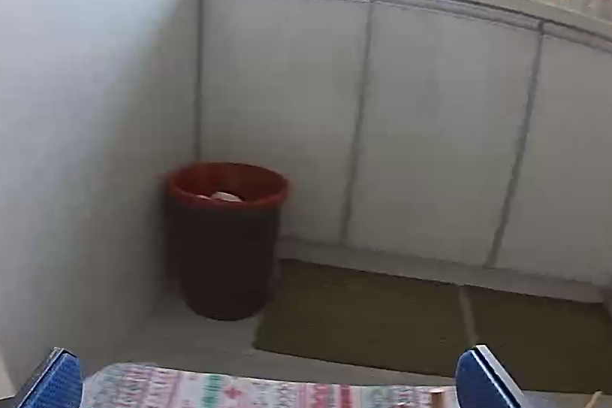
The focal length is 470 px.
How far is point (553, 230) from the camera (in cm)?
104.0
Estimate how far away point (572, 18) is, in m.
0.815
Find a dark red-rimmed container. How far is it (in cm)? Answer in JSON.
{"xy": [219, 240], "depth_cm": 93.3}
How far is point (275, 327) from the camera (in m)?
1.010
